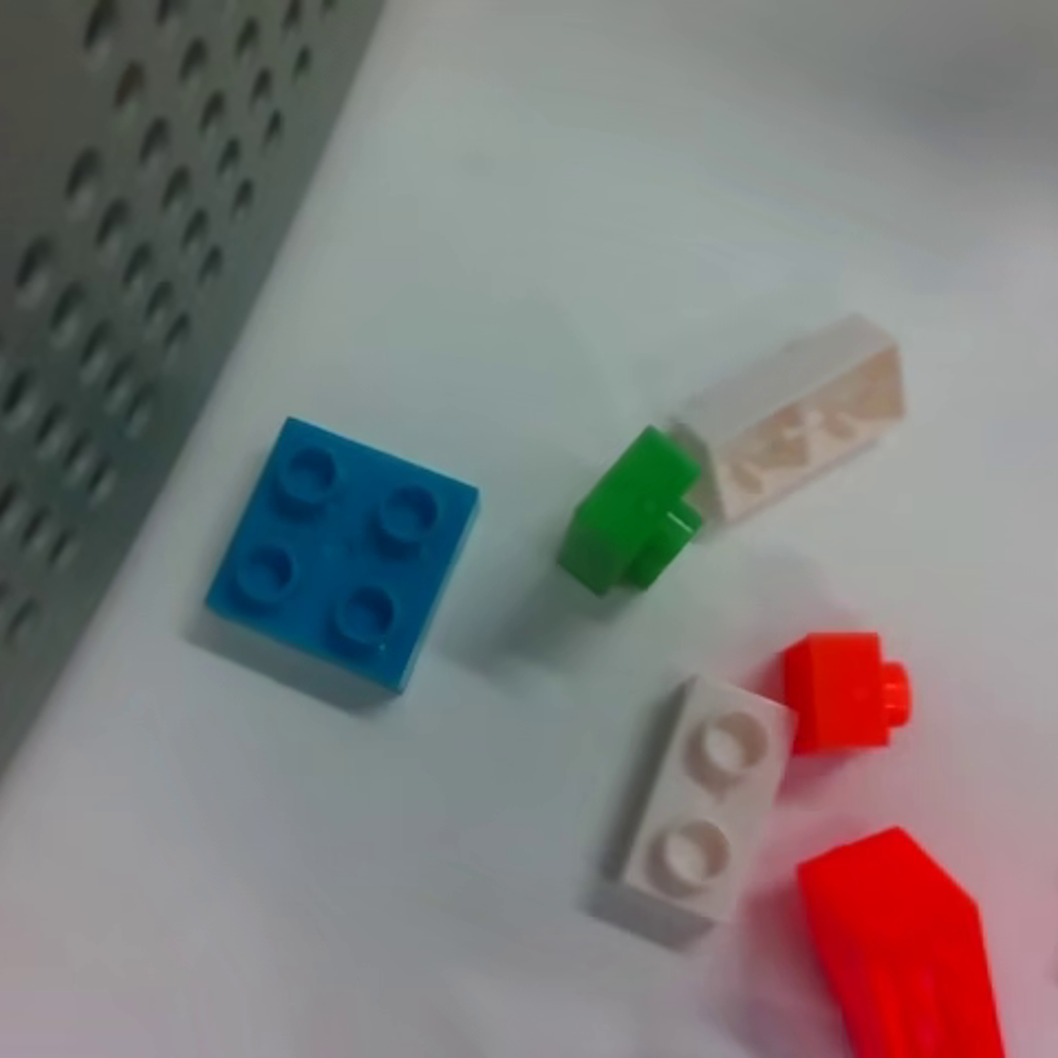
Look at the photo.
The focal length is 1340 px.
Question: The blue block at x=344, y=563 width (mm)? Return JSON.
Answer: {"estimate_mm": 31}

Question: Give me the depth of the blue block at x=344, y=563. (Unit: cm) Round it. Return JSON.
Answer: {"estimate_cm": 19}

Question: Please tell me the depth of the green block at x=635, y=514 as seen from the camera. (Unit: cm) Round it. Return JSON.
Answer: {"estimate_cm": 17}

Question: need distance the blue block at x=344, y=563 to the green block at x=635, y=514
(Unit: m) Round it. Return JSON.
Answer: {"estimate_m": 0.04}

